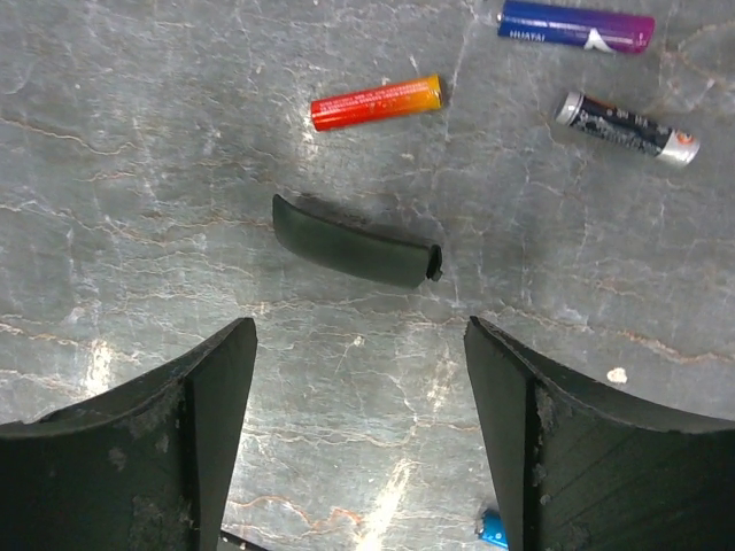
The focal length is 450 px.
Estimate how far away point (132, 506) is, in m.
0.071
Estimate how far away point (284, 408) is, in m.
0.193
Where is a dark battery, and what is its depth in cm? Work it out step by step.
Pixel: (580, 111)
Edge pixels: (559, 103), (694, 155)
Size in the image = sqrt((694 - 559)^2 + (155 - 103)^2) = 145 px
Real size: about 4.3 cm
Depth = focal length * real size / size in the image = 450 * 4.3 / 145 = 13.3 cm
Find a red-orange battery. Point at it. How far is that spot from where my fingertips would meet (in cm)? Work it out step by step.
Where the fingertips would meet: pixel (358, 331), depth: about 14.9 cm
Red-orange battery: pixel (415, 96), depth: about 14.2 cm
Ahead = object depth - fingertip depth = 14.2 - 14.9 = -0.7 cm
Right of the fingertips: about 1.8 cm
Down from the fingertips: about -7.5 cm
Straight-line distance = sqrt(ahead^2 + right^2 + down^2) = sqrt((-0.7)^2 + 1.8^2 + (-7.5)^2) = 7.7 cm
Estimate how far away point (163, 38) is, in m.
0.158
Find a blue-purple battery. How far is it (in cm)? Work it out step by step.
Pixel: (590, 29)
Edge pixels: (498, 18), (651, 37)
Size in the image = sqrt((651 - 498)^2 + (37 - 18)^2) = 154 px
Real size: about 4.3 cm
Depth = focal length * real size / size in the image = 450 * 4.3 / 154 = 12.6 cm
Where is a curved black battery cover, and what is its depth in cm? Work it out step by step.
Pixel: (353, 251)
Edge pixels: (274, 222), (440, 274)
Size in the image = sqrt((440 - 274)^2 + (274 - 222)^2) = 174 px
Real size: about 6.4 cm
Depth = focal length * real size / size in the image = 450 * 6.4 / 174 = 16.6 cm
